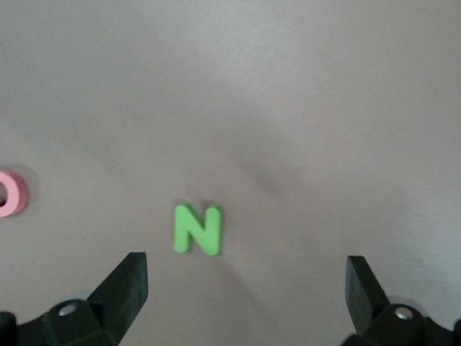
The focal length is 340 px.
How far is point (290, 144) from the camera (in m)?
0.221
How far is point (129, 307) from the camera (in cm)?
13.1
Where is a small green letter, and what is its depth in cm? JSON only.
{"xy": [206, 233], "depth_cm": 22.0}
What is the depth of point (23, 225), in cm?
23.7
